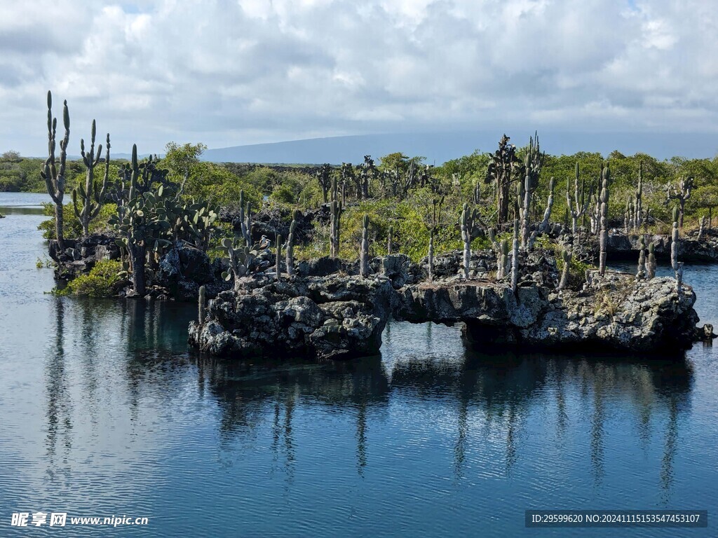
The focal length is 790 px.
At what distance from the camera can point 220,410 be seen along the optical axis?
32688 millimetres

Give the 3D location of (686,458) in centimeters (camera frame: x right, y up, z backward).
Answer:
(1158, -671, -2814)

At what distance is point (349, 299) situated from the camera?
4106cm

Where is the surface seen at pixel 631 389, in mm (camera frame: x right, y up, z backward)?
(12432, -5520, -36281)

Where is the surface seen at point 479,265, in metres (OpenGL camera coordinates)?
(8.00, 0.21, -52.59)

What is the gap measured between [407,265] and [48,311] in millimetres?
23888

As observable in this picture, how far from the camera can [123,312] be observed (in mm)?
52938

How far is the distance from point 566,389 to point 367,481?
1387cm

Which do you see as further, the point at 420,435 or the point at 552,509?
the point at 420,435

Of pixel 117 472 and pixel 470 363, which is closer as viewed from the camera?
pixel 117 472

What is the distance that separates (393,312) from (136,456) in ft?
61.9

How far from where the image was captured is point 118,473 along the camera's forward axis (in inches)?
1029

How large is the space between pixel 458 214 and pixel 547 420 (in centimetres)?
4054

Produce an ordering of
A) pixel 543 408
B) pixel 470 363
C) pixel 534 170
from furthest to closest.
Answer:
pixel 534 170 > pixel 470 363 > pixel 543 408

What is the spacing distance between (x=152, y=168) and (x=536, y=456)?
45.0 meters

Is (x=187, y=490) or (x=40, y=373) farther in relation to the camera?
(x=40, y=373)

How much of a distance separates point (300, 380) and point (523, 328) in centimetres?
1301

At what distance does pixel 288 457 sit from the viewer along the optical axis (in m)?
28.0

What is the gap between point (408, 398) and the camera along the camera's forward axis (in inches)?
1363

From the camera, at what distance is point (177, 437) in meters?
29.5

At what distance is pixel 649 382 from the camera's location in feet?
123

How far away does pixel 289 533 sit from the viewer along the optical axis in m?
22.7

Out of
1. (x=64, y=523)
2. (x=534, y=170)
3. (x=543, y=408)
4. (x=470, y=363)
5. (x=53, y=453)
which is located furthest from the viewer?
(x=534, y=170)
